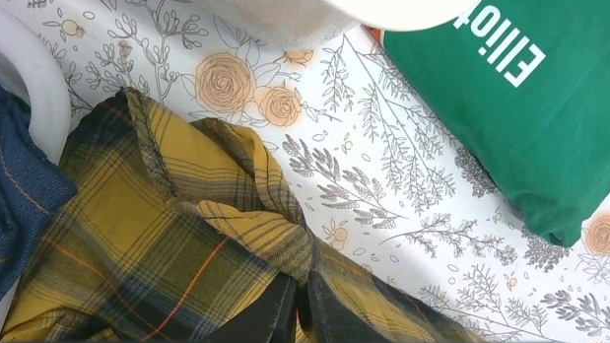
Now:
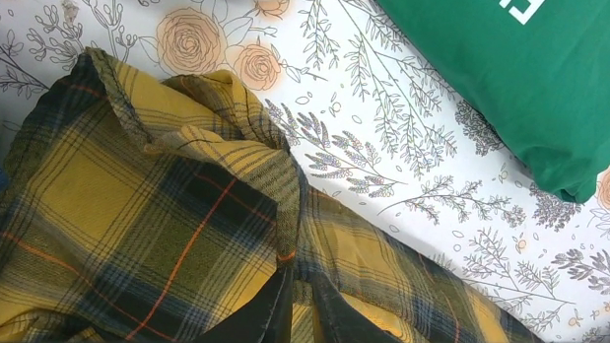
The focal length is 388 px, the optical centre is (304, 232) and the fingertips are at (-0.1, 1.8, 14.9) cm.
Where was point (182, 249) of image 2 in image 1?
[200, 265]
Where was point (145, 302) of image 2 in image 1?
[161, 311]
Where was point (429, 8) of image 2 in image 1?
[435, 67]
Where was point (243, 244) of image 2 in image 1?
[257, 265]
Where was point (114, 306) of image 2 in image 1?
[133, 311]
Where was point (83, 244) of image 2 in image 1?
[111, 254]
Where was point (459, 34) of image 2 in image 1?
[460, 91]
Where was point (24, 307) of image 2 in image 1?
[53, 304]
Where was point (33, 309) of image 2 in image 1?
[60, 308]
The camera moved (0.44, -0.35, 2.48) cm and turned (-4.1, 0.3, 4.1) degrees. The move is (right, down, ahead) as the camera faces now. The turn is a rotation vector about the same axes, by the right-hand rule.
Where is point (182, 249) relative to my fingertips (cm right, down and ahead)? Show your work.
Same point in image 1: (200, 265)
Lens distortion: small
Without the rotation = (200, 265) rotated by (4.1, -0.3, -4.1) degrees = (200, 245)
Disparity in x = 200 − 182 = 18 px
Pixels from centre = 200 − 304 = -104 px
Depth = (focal length × move right − pixels from centre × move ahead) ÷ disparity = (388 × 0.44 − (-104) × 2.48) ÷ 18 = (170.72 − (-257.92)) ÷ 18 = 428.64 ÷ 18 = 23.8 cm
Right of the camera = (x − centre x) × depth ÷ focal length = (182 − 304) × 23.8 ÷ 388 = -7.5 cm
Down from the camera = (y − centre y) × depth ÷ focal length = (249 − 232) × 23.8 ÷ 388 = 1.0 cm
From the fingertips = (right, down, depth) − fingertips = (-7.5, 1.0, 23.8) − (-0.1, 1.8, 14.9) = (-7.4, -0.8, 8.9) cm
Would closing now pinch that exact spot? no
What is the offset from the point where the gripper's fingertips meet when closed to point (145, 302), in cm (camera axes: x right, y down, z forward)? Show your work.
Same point in image 1: (161, 311)
Lens distortion: small
Without the rotation = (161, 311) rotated by (4.1, -0.3, -4.1) degrees = (166, 293)
Disparity in x = 166 − 145 = 21 px
Pixels from centre = 166 − 304 = -138 px
Depth = (focal length × move right − pixels from centre × move ahead) ÷ disparity = (388 × 0.44 − (-138) × 2.48) ÷ 21 = (170.72 − (-342.24)) ÷ 21 = 512.96 ÷ 21 = 24.4 cm
Right of the camera = (x − centre x) × depth ÷ focal length = (145 − 304) × 24.4 ÷ 388 = -10.0 cm
Down from the camera = (y − centre y) × depth ÷ focal length = (302 − 232) × 24.4 ÷ 388 = 4.4 cm
From the fingertips = (right, down, depth) − fingertips = (-10.0, 4.4, 24.4) − (-0.1, 1.8, 14.9) = (-9.9, 2.6, 9.5) cm
Would closing now pinch that exact spot? no
